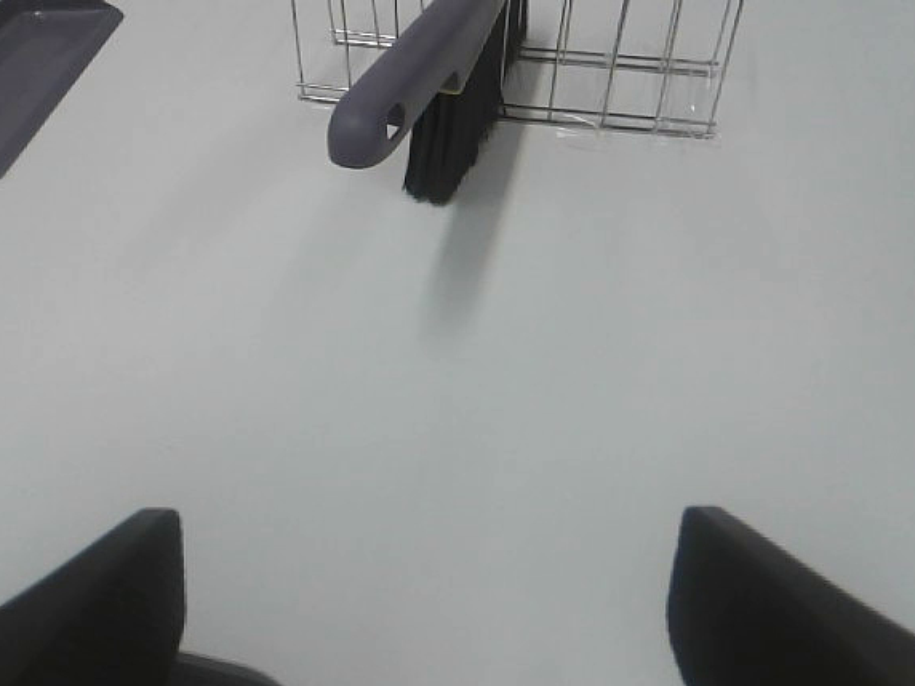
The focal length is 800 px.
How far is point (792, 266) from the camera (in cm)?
47.8
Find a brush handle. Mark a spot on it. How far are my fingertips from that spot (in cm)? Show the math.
Where the fingertips would meet: pixel (429, 563), depth ≈ 12.0 cm
Brush handle: pixel (432, 56), depth ≈ 40.0 cm
Forward = object depth − fingertip depth = 40.0 − 12.0 = 28.0 cm
Right of the fingertips ≈ 0.2 cm
Down from the fingertips ≈ -18.0 cm
Straight-line distance = √(forward² + right² + down²) = √(28.0² + 0.2² + (-18.0)²) = 33.3 cm
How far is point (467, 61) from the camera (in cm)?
45.7
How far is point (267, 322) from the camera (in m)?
0.456
